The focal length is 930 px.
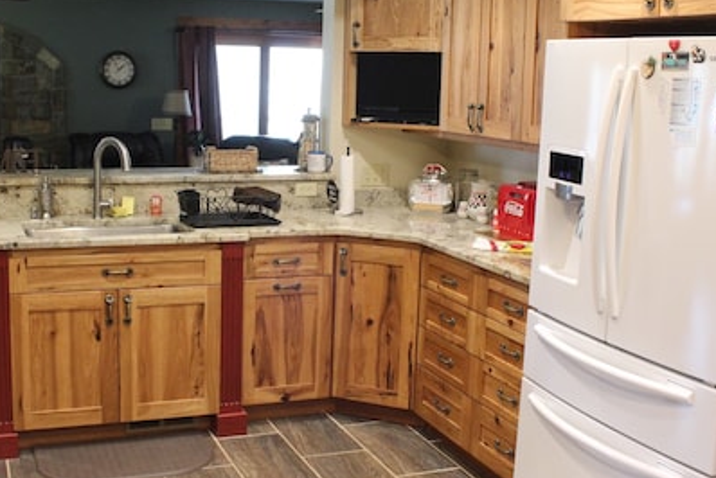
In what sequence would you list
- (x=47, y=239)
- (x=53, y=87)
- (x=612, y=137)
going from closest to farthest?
(x=612, y=137)
(x=47, y=239)
(x=53, y=87)

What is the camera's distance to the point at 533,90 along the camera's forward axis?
374 centimetres

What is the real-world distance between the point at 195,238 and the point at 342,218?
0.80 meters

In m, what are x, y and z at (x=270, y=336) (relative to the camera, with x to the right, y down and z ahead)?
(-0.38, 0.43, 4.05)

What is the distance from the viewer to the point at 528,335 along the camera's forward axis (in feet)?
10.0

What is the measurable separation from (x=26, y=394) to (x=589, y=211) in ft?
7.62

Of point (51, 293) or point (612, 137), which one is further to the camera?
point (51, 293)

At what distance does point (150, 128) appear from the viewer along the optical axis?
30.6 ft

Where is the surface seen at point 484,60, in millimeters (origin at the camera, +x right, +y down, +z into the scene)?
(541, -767, 3996)

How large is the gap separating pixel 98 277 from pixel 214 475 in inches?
35.7

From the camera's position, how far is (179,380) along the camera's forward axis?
12.8 feet

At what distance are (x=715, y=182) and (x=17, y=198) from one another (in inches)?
118

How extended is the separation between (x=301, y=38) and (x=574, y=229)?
7.28 metres

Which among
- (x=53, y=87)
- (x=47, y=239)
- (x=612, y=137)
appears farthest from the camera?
(x=53, y=87)

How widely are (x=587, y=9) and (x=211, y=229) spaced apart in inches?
71.4

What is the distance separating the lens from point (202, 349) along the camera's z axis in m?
3.90

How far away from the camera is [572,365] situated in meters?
2.82

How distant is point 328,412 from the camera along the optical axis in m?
4.30

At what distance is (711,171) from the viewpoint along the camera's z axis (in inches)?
91.8

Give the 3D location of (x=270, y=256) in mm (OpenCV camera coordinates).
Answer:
(-376, 73, 3984)

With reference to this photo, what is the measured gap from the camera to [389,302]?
4.07m

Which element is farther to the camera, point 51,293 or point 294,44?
point 294,44

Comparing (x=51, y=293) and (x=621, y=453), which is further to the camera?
(x=51, y=293)
